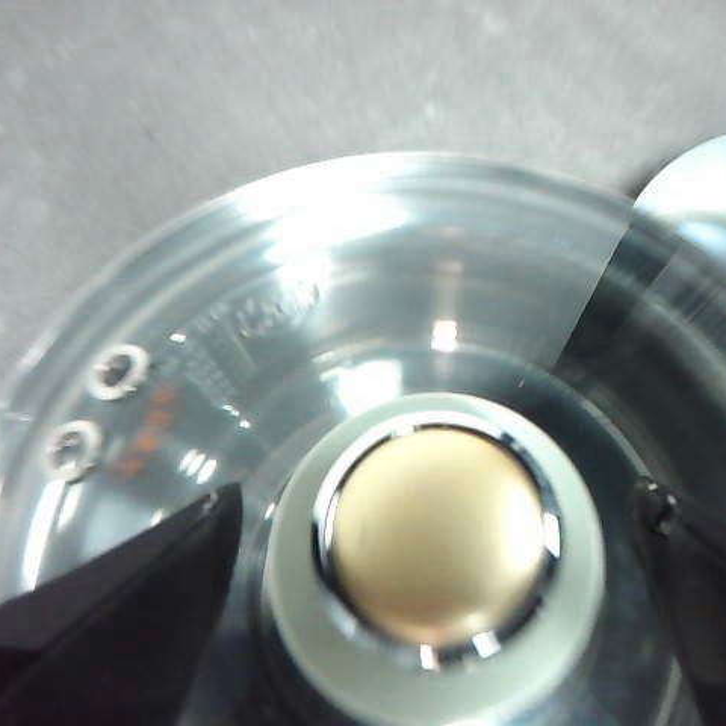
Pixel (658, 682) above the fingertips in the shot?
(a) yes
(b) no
(b) no
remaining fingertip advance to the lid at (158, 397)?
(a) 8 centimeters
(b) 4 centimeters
(a) 8 centimeters
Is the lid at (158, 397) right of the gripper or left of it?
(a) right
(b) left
(b) left
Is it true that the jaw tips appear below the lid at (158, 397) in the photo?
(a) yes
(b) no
(a) yes
